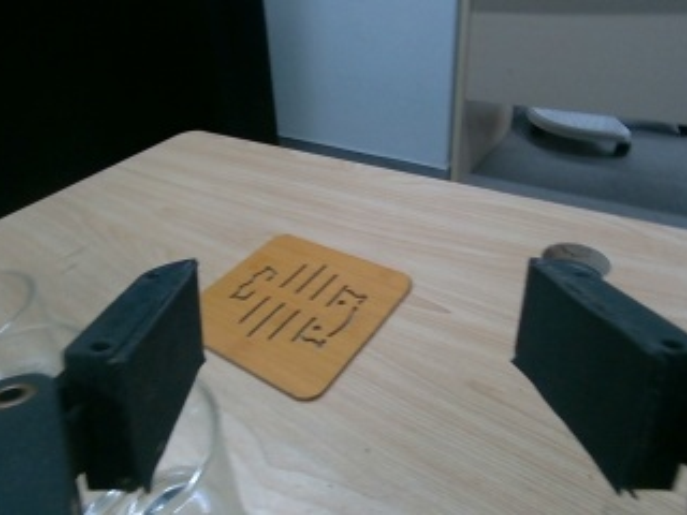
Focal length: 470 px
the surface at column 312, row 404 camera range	28 centimeters
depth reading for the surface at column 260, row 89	155 centimeters
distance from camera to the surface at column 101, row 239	45 centimeters
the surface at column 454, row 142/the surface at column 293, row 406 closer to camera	the surface at column 293, row 406
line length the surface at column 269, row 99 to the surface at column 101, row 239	123 centimeters
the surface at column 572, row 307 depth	8 centimeters
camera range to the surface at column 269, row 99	157 centimeters
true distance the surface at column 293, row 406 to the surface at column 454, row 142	147 centimeters
